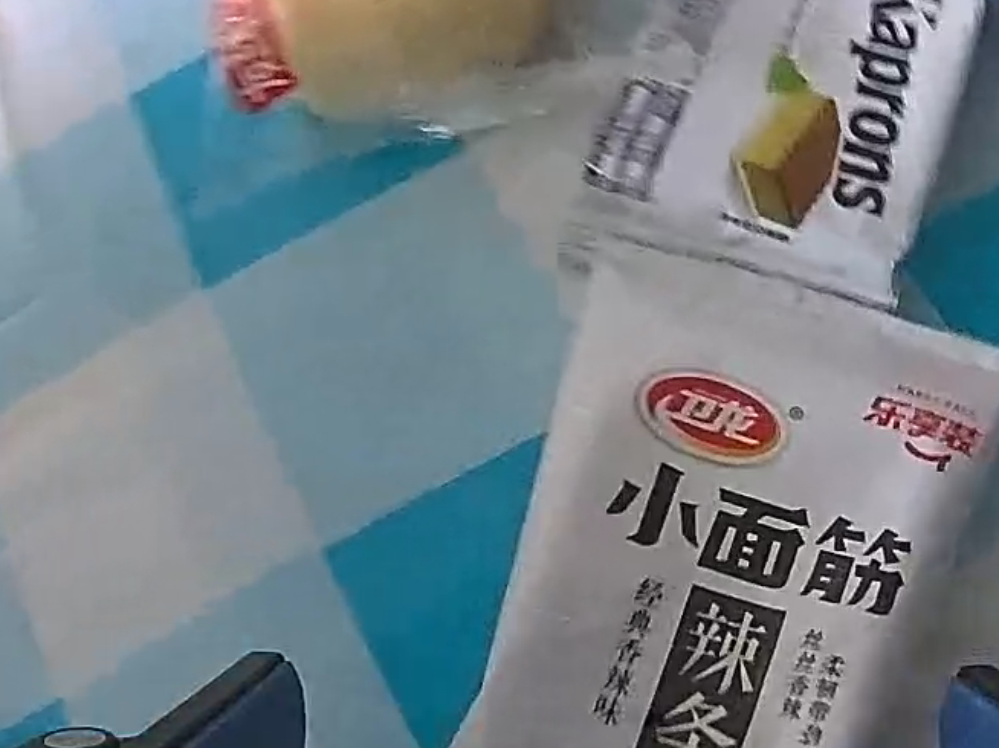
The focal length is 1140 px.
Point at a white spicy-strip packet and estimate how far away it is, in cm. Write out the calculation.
Pixel: (762, 472)
Edges: (500, 620), (866, 744)
Span in the image = √((866 - 500)² + (744 - 620)²) = 386 px
Real span ≈ 5.4 cm
Depth = focal length · real span / span in the image = 1140 · 5.4 / 386 = 15.9 cm
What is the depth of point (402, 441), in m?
0.184
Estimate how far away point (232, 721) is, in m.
0.114
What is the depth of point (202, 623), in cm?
17.5
